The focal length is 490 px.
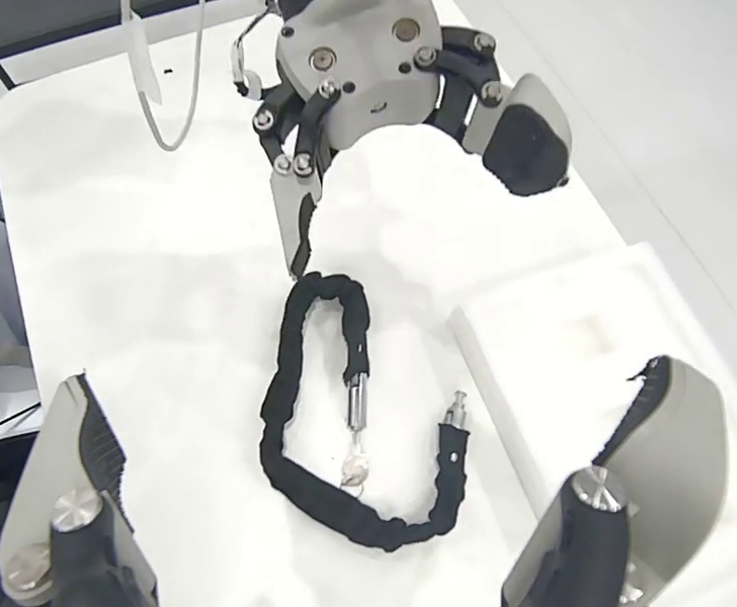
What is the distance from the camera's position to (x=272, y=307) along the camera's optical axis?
1.573ft

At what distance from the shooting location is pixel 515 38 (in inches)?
61.00

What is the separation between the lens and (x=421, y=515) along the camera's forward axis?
1.328 ft

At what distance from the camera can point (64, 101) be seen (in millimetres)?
573

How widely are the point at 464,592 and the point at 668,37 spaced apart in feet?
6.108

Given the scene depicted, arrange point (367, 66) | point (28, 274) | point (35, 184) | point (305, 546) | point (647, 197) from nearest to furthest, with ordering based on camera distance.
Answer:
point (367, 66) → point (305, 546) → point (28, 274) → point (35, 184) → point (647, 197)

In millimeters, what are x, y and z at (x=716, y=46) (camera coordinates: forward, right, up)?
(1589, 1129, 840)

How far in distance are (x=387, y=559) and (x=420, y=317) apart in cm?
22.6

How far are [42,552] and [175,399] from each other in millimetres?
383

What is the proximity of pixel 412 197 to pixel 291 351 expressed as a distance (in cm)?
22.1

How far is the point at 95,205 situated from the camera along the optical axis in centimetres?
51.6

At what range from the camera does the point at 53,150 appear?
54.4 cm

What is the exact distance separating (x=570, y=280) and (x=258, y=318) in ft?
1.006

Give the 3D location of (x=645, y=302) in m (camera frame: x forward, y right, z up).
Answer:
(0.462, 0.264, 0.000)

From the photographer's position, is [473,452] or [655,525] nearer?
[655,525]

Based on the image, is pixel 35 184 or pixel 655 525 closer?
pixel 655 525

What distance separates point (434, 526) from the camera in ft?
1.256

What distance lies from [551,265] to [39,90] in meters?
0.627

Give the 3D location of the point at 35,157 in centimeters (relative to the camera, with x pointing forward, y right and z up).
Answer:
(53.9, -37.6, 16.5)

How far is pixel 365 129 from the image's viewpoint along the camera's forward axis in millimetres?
243

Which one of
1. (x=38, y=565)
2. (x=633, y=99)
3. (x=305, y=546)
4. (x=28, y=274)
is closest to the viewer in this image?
(x=38, y=565)

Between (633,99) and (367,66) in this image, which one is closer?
(367,66)

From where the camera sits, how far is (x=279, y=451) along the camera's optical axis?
0.403 m
